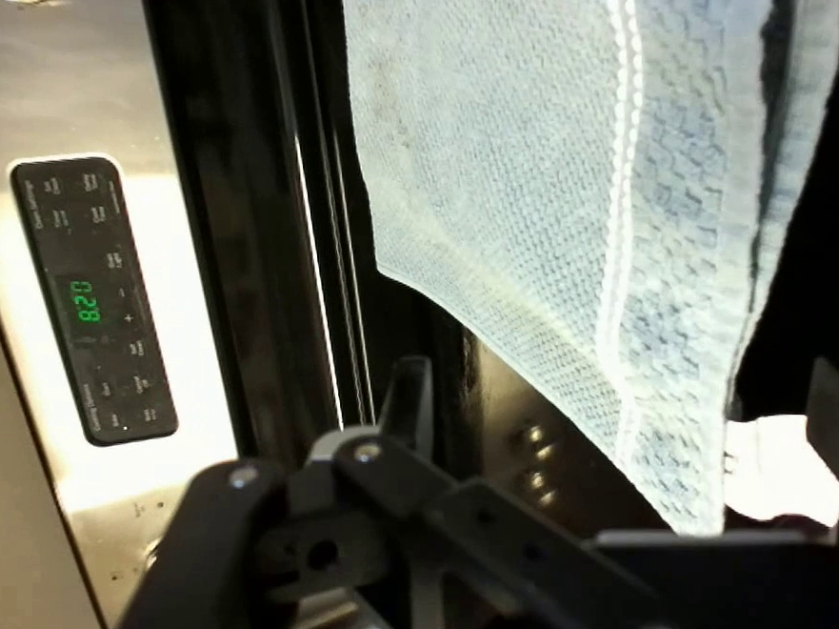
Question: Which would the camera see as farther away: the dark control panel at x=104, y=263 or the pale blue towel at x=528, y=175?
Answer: The dark control panel.

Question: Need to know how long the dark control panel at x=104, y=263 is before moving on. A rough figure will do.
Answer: close to 24 centimeters

